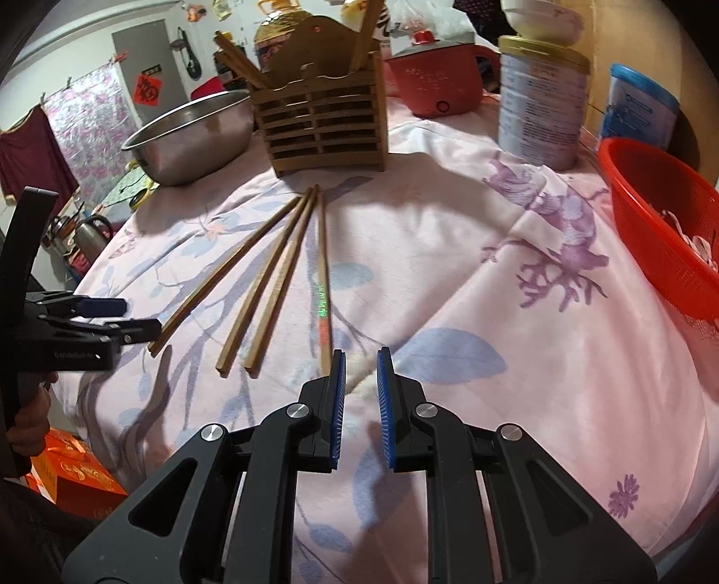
Question: Could you check which is nearer to the camera, the chopsticks near [281, 281] or the red cooker pot near [436, 76]? Answer in JSON.
Answer: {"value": "chopsticks"}

Question: What is the distance between the holder near [324, 121] and the chopsticks near [281, 281], measured point to point? (Unit: m) A rough figure will do. Answer in JSON.
Answer: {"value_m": 0.19}

Question: Is it the case that the tin can near [539, 107] is closer to the camera than the spot at pixel [529, 379]? Answer in JSON.
Answer: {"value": false}

Question: How far from the camera would you say the spot at pixel [327, 417] is? (Unit: m) A rough figure will do. Answer in JSON.
Answer: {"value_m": 0.08}

